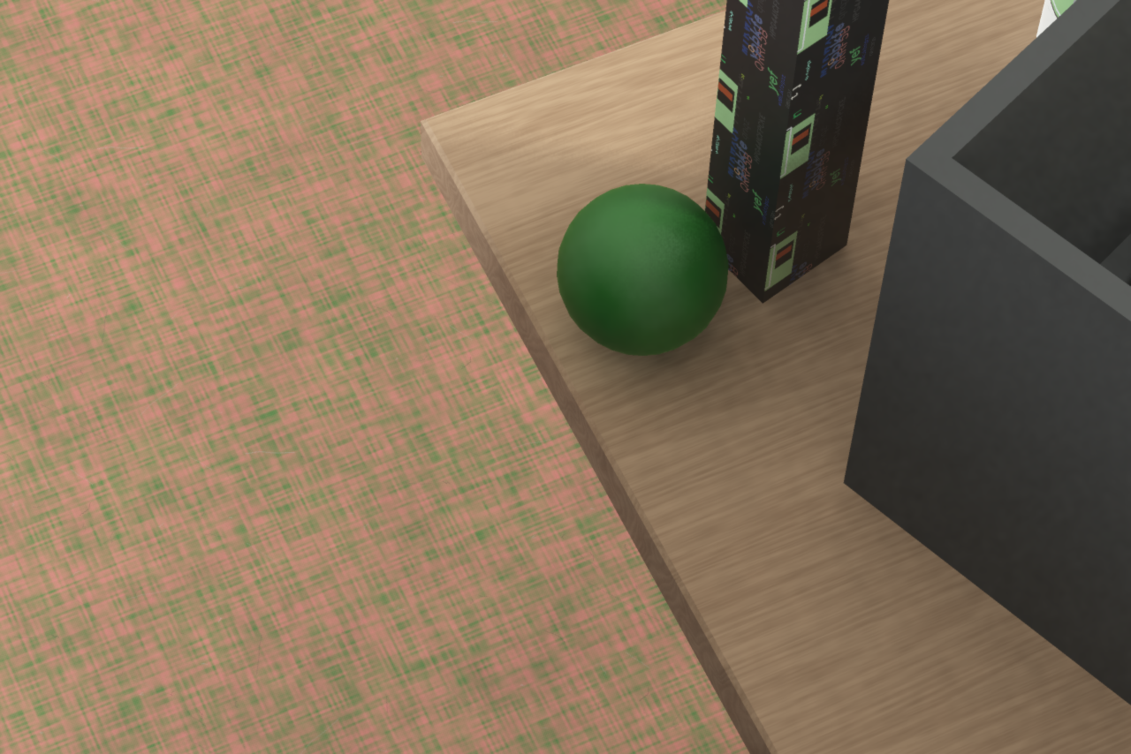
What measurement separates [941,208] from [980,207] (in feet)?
0.06

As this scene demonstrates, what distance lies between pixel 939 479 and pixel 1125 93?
16.2cm

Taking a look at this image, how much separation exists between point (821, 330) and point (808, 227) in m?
0.05

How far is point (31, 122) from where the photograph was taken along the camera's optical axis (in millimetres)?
2299

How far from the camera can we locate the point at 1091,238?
4.286ft

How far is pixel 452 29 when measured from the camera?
2352 millimetres

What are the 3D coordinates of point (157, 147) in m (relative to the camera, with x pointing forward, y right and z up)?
(2.290, -0.290, 0.163)

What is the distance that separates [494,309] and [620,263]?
96.3cm

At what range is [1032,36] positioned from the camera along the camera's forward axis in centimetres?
140.8

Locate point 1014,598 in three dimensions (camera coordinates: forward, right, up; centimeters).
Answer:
(124.7, 17.4, -8.6)

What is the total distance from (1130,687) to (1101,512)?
10.0 cm

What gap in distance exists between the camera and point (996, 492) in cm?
120.3

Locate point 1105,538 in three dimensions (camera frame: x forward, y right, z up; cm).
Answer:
(116.8, 19.6, -5.8)

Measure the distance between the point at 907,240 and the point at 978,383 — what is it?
0.07 metres

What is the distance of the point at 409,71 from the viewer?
7.648ft

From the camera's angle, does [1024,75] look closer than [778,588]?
Yes

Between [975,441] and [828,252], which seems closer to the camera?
[975,441]

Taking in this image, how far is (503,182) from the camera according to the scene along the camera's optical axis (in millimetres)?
1360

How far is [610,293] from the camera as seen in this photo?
126.6 centimetres

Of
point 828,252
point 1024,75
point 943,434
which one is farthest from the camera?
point 828,252

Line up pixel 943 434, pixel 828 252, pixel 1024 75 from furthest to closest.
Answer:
pixel 828 252 → pixel 943 434 → pixel 1024 75

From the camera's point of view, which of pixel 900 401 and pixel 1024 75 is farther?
pixel 900 401

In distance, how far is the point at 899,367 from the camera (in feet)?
3.92
